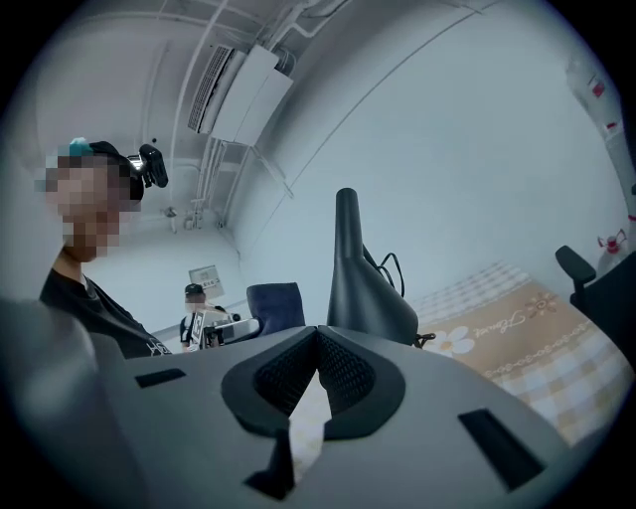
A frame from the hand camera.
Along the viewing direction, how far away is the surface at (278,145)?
From the lens, the surface at (278,145) is about 60.4 inches away.
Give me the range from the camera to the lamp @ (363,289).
The photo places the lamp @ (363,289) at a depth of 6.9 inches.
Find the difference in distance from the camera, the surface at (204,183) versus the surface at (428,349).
Relative to the surface at (428,349), the surface at (204,183) is further back by 55.4 inches.
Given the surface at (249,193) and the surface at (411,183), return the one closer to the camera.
Comparing the surface at (249,193) and the surface at (411,183), the smaller distance from the camera belongs to the surface at (411,183).
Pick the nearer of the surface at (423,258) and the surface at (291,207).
Of the surface at (423,258) and the surface at (291,207), nearest the camera position is the surface at (423,258).
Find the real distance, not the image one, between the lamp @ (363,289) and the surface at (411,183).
Measured point to point, the lamp @ (363,289) and the surface at (411,183) are 36.6 inches apart.
